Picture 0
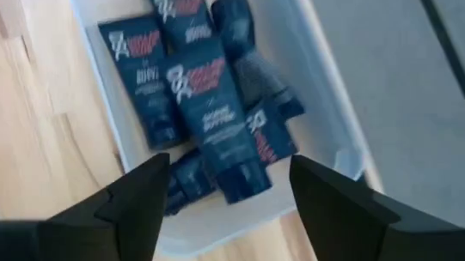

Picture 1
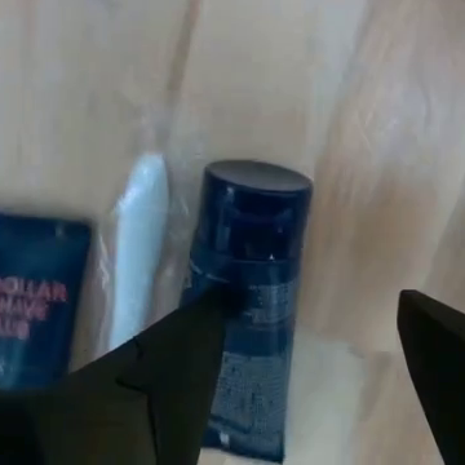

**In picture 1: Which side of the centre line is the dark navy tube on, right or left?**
Left.

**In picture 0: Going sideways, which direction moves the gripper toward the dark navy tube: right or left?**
Left.

